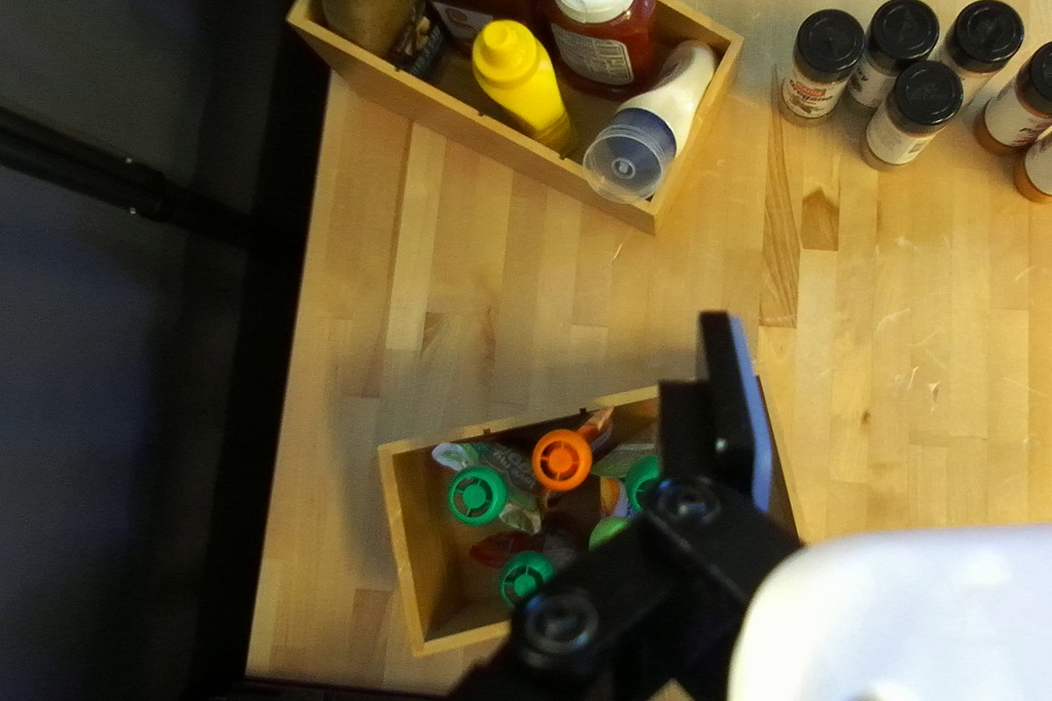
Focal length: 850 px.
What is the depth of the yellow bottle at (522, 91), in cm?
54.8
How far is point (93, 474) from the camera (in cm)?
66.6
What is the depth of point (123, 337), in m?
0.689
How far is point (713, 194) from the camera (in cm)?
65.2
